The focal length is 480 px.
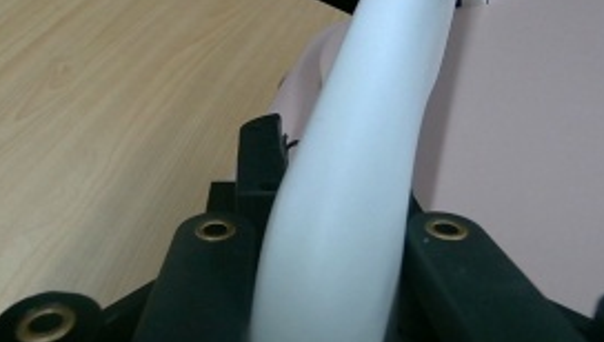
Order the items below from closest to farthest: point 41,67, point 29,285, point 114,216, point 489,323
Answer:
point 489,323 → point 29,285 → point 114,216 → point 41,67

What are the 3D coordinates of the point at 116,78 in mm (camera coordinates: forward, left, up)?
(387, 153, 76)

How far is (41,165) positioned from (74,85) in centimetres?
8.0

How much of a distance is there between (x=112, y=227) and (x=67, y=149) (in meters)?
0.072

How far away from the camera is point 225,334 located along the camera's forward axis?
0.195 feet

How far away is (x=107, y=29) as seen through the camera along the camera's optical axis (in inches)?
16.35

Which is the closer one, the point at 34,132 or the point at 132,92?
the point at 34,132

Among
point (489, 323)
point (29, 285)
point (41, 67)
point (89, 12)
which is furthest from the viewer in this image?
point (89, 12)

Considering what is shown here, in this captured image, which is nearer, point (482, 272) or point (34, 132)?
point (482, 272)

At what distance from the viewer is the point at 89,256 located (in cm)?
29.6

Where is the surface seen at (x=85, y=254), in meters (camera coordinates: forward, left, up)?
(0.295, 0.137, -0.053)

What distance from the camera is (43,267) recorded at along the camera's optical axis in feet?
0.927

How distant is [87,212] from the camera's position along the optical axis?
312mm

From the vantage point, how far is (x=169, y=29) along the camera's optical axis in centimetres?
43.9

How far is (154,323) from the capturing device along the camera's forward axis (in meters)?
0.061

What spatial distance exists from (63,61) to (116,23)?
6.7 centimetres

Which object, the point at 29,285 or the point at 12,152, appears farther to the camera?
the point at 12,152

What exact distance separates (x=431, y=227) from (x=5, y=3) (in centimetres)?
44.7

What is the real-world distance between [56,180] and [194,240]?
0.283 m

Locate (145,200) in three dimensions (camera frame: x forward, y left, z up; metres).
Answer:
(0.330, 0.110, -0.021)

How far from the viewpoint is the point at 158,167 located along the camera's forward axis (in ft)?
1.145

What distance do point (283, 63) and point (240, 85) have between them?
5.6 cm

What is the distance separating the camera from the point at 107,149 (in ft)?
1.132
